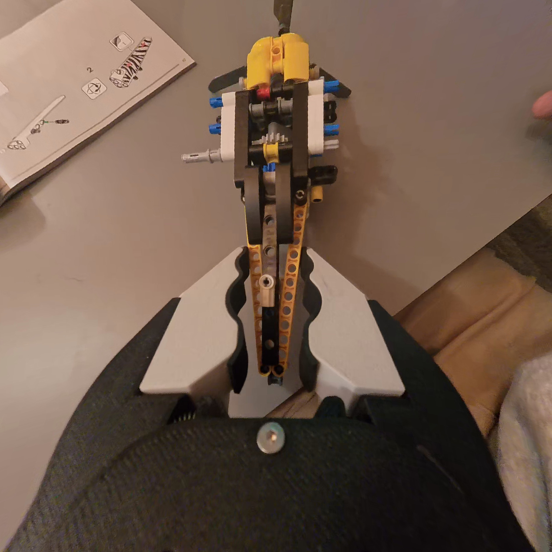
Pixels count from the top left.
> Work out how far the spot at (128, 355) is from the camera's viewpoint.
0.072m.
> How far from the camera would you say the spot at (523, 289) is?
0.244m.
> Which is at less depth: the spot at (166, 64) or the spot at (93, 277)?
The spot at (93, 277).
